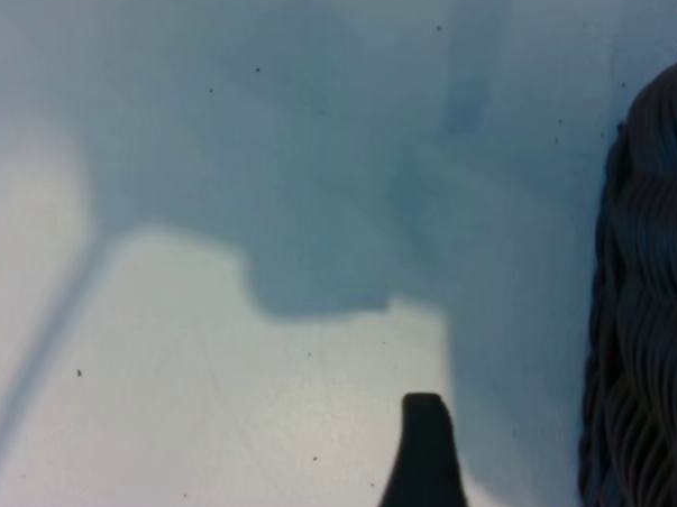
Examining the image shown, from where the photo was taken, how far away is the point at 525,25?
16.4 cm

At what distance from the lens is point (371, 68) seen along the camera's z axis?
0.542 ft

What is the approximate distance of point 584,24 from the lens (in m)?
0.163

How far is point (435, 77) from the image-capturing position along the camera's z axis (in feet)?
0.543

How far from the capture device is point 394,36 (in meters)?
0.164

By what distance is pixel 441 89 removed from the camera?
0.166 m

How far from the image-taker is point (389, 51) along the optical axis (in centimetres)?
16.5

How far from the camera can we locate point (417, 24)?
0.164 meters

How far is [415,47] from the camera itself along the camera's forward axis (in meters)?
0.165

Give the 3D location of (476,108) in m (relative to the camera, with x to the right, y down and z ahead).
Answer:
(0.040, -0.042, 0.166)
